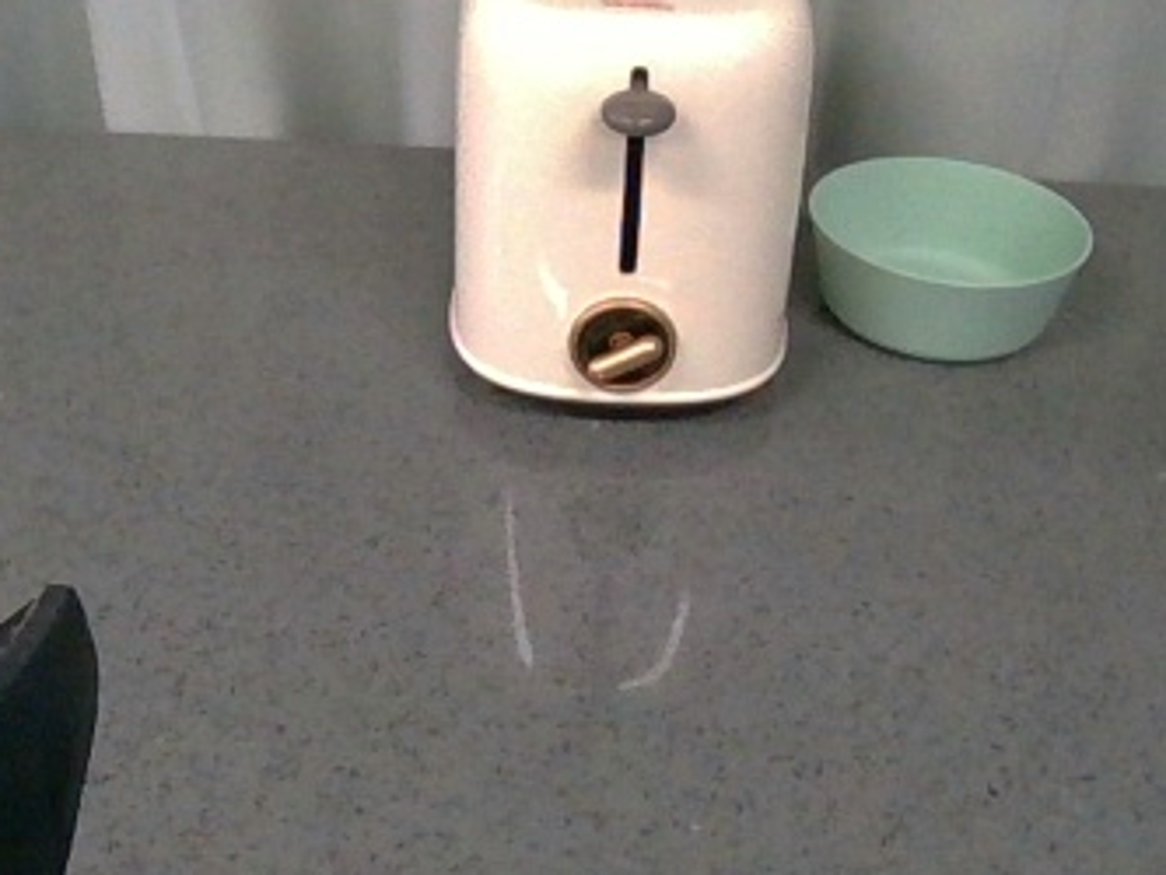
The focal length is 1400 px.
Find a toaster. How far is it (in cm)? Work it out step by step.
Pixel: (635, 103)
Edges: (455, 131), (802, 147)
Apparent span = sqrt((802 - 455)**2 + (147 - 131)**2) = 347 px
Physical span ~ 12.4 cm
Depth = focal length * physical span / apparent span = 1400 * 12.4 / 347 = 50.0 cm
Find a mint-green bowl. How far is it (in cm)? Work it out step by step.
Pixel: (992, 236)
Edges: (821, 259), (1087, 259)
Apparent span = 1087 - 821 = 266 px
Physical span ~ 11.2 cm
Depth = focal length * physical span / apparent span = 1400 * 11.2 / 266 = 58.9 cm
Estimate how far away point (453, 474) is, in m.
0.523
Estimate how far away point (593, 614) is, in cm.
46.1
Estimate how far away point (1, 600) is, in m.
0.462
